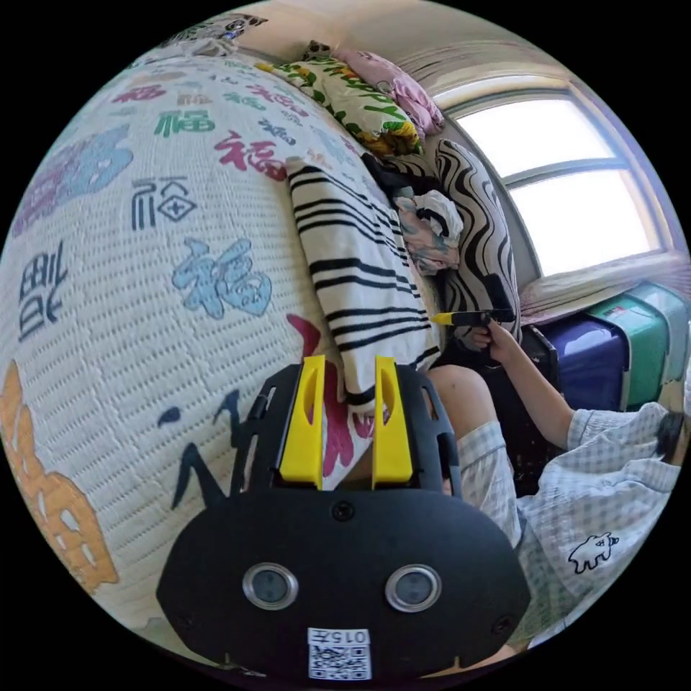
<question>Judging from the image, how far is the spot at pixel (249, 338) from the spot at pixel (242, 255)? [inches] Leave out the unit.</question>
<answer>2.9</answer>
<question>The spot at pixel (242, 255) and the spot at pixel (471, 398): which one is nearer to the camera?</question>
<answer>spot at pixel (242, 255)</answer>
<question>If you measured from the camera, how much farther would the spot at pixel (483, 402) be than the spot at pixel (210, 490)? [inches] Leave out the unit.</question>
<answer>7.0</answer>
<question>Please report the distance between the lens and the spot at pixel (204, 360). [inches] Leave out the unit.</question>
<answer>4.5</answer>
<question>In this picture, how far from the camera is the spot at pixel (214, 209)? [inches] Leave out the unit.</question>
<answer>5.1</answer>
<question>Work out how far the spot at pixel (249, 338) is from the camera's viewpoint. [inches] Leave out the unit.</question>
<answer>5.6</answer>
